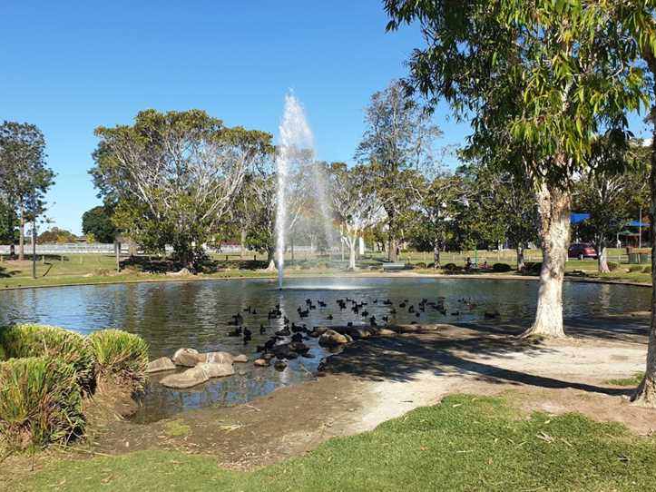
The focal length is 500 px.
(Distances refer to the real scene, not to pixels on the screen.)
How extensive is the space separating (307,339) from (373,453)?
40.0 ft

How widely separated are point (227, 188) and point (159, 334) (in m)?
36.3

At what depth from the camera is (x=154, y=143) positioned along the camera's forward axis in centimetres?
5220

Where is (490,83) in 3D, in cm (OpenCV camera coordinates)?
(322, -324, 1016)

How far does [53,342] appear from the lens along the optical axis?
33.7 ft

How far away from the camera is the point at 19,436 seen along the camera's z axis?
25.3ft

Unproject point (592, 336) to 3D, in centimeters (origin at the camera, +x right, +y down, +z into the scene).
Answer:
(889, 305, 1737)

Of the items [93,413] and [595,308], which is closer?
[93,413]

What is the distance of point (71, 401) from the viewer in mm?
8451

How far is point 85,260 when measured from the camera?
74.1m

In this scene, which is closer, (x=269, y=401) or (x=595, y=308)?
(x=269, y=401)

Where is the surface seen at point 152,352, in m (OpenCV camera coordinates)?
(-6.20, 3.77, 17.45)

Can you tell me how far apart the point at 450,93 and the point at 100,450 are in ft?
32.8

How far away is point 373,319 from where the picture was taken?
21729 mm

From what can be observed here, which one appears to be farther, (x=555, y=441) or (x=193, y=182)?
(x=193, y=182)

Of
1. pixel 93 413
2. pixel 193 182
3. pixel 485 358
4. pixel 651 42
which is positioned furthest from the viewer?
pixel 193 182

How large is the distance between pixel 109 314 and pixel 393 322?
604 inches

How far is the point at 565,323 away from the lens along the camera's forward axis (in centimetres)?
2067

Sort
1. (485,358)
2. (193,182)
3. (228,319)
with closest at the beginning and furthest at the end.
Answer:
(485,358) < (228,319) < (193,182)

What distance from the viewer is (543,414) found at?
27.0 feet

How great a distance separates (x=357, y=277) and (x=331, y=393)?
4096cm

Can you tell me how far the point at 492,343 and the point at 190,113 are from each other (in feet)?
140

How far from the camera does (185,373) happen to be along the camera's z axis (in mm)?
13391
